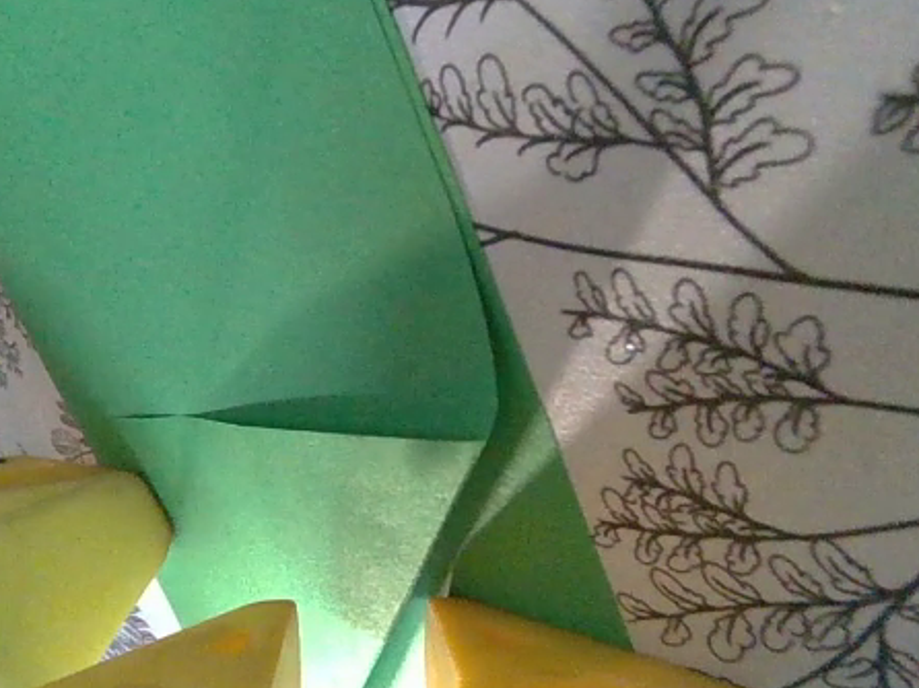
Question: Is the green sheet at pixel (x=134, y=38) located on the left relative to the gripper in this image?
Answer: Yes.

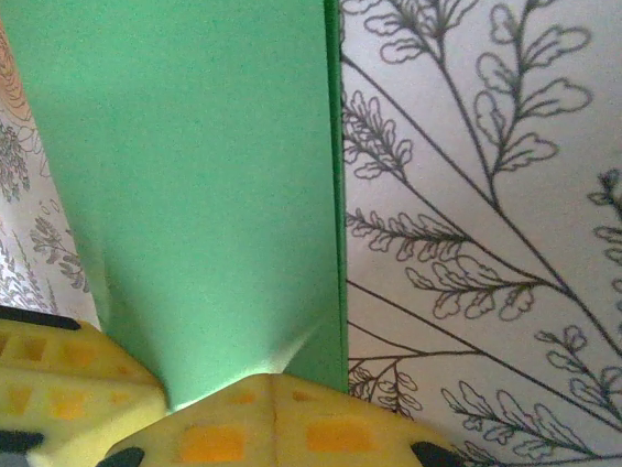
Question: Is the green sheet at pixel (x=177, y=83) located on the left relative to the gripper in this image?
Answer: Yes.

